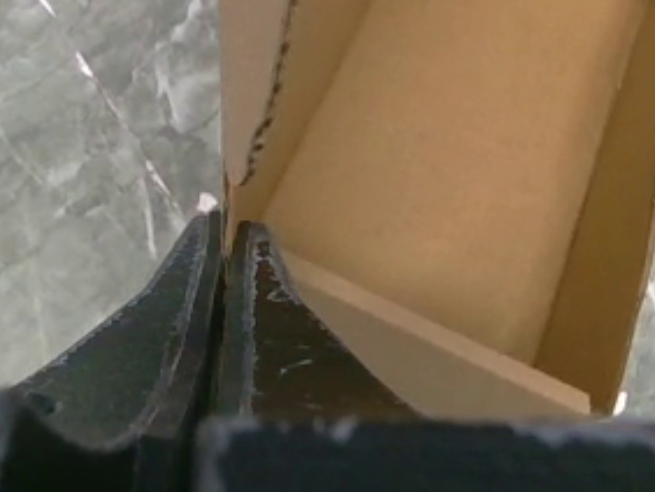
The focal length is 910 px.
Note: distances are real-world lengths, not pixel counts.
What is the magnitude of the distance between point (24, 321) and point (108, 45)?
8.8cm

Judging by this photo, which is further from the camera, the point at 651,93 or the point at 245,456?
the point at 651,93

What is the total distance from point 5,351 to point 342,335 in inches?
3.69

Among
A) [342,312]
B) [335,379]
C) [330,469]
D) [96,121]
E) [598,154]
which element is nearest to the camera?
[330,469]

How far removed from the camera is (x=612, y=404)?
231mm

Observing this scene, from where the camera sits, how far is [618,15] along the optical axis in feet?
1.044

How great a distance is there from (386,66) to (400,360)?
0.107 meters

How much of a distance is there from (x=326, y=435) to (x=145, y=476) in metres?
0.021

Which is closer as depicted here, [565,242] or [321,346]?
[321,346]

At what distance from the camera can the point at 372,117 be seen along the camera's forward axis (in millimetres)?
283

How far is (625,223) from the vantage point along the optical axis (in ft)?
0.865

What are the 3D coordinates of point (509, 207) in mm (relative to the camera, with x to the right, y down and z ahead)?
(56, -12, 285)

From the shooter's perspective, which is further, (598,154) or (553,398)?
(598,154)

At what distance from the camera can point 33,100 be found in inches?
10.34

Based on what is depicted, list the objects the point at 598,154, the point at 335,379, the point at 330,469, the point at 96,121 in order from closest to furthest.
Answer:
the point at 330,469 → the point at 335,379 → the point at 96,121 → the point at 598,154

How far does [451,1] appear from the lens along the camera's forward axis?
0.303m

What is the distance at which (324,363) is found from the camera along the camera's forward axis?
0.090 meters

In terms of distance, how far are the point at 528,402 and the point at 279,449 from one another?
7.60 inches

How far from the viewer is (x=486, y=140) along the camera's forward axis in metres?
0.290

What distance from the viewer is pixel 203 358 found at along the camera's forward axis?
9.3 centimetres

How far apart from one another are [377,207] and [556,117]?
0.234 feet

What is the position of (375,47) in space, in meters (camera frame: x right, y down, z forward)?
(0.015, -0.064, 0.290)

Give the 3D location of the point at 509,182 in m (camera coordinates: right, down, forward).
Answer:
(0.057, -0.020, 0.288)
